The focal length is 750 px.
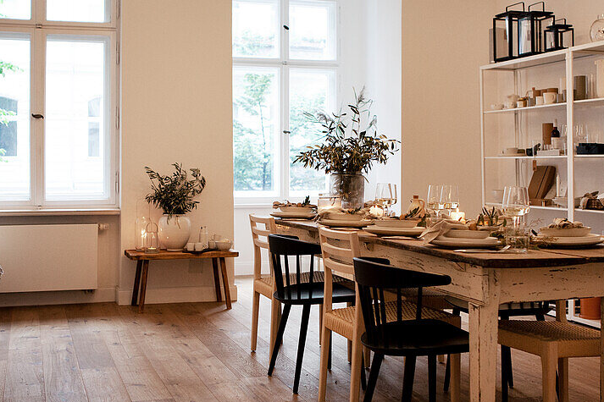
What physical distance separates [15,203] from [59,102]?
891 millimetres

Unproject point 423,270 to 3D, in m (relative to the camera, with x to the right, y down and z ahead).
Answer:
(0.47, 0.27, 2.90)

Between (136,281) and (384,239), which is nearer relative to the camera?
(384,239)

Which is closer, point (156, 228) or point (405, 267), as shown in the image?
point (405, 267)

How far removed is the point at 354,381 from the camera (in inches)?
122

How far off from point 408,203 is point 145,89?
8.22 ft

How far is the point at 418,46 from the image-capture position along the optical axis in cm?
678

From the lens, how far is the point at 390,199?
3.88m

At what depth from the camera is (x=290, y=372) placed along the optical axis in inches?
159

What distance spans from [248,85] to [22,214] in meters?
2.98

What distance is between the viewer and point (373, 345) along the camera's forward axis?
2.72m

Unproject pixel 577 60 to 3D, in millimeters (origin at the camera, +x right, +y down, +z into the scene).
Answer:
(2157, -1101, 5826)

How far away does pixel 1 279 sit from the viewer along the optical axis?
233 inches

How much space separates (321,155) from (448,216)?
1.11 metres

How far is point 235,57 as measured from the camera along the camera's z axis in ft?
26.1

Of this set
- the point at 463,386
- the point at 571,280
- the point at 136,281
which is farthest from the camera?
the point at 136,281

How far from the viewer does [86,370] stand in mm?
4119

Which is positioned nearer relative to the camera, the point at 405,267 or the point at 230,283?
the point at 405,267

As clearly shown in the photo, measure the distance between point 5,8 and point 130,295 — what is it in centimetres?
252

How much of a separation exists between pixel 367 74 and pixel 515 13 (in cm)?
230

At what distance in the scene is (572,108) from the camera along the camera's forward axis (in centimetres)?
541

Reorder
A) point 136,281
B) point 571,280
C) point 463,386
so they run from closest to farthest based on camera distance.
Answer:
point 571,280 → point 463,386 → point 136,281

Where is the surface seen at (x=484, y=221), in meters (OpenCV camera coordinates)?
(0.71, 0.08, 2.90)
